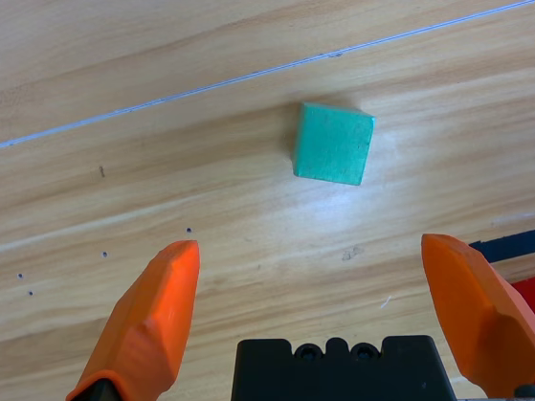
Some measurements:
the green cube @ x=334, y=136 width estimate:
4.1 centimeters
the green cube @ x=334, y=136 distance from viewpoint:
21.1 centimeters
